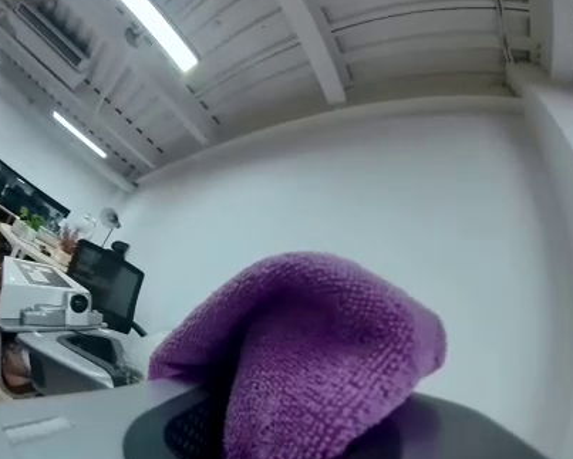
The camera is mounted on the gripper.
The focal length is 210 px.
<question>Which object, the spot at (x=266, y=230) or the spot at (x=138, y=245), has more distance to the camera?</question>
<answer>spot at (x=138, y=245)</answer>
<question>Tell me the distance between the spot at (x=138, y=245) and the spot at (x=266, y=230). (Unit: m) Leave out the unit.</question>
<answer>2.05</answer>
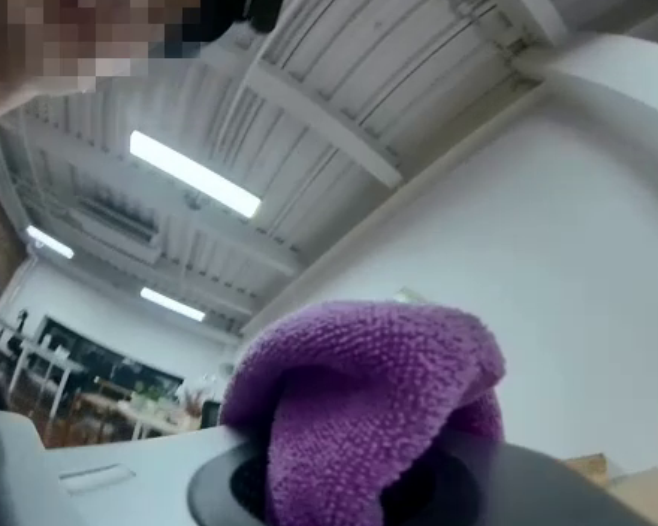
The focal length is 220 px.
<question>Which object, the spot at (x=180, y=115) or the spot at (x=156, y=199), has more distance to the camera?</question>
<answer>spot at (x=156, y=199)</answer>
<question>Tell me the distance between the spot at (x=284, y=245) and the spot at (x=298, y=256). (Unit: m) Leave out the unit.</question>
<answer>0.22</answer>
